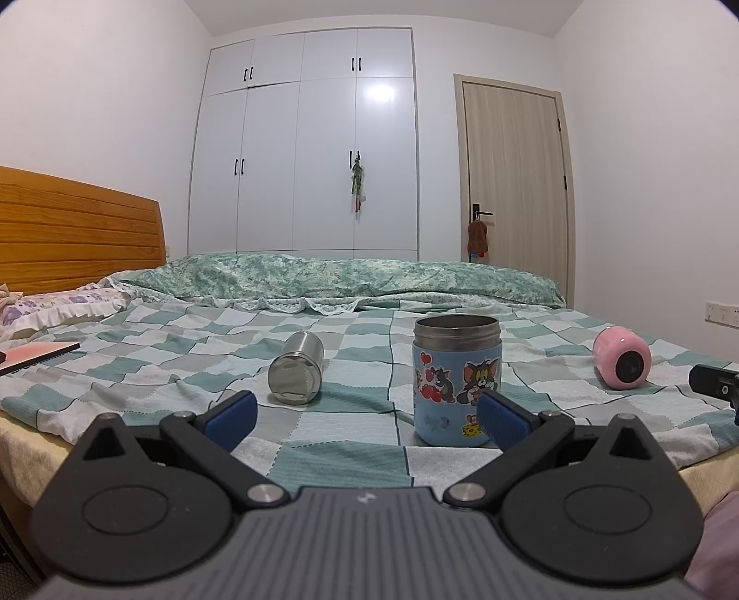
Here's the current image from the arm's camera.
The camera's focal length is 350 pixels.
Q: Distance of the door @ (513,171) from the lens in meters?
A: approx. 2.25 m
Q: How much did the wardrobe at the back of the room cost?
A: I can't tell the wardrobe's price from the photo.
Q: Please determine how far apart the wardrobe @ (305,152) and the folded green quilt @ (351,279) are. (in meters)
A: approx. 1.53 m
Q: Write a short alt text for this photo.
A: A robot gripper faces a bed with a checked sheet and several containers on it, in a bedroom with white walls.
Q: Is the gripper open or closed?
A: The gripper is open, with a wide gap between its two fingers.
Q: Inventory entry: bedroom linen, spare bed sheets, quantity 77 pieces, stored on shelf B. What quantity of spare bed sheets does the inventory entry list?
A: 77 pieces
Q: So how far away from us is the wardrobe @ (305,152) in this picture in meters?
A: approx. 2.29 m
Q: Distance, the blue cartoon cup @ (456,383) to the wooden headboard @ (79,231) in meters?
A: approx. 1.75 m
